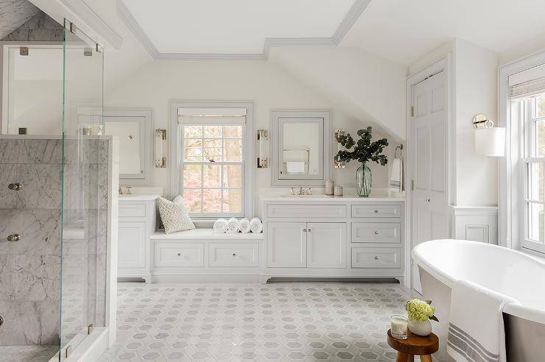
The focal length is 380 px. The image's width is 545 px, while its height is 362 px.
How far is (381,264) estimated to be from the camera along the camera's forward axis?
169 inches

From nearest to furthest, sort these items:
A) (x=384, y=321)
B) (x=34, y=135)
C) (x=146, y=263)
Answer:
(x=34, y=135)
(x=384, y=321)
(x=146, y=263)

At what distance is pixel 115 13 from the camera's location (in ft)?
9.02

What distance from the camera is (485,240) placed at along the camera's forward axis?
3217 mm

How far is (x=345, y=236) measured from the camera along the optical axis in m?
4.28

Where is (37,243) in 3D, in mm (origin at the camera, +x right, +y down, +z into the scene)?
(-1536, 412, 2516)

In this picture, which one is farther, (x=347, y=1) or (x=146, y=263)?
(x=146, y=263)

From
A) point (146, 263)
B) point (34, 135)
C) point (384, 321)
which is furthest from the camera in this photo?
point (146, 263)

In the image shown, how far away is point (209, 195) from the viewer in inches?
191

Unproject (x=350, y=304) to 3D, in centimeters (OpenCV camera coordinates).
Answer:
(74, 116, 362)

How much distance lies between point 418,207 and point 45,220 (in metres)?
3.34

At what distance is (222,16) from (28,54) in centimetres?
177

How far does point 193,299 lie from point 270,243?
102 cm

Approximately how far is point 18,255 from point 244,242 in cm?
223

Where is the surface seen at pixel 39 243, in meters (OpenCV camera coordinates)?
(-1.53, 0.41, 2.52)

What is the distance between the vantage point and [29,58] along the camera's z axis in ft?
7.47

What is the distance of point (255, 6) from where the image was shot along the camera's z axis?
333 centimetres

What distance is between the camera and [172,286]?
414cm

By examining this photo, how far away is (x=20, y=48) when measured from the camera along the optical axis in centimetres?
232

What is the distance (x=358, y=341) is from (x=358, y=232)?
1614mm

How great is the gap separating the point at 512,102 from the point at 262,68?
2.74m

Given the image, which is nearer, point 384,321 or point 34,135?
point 34,135
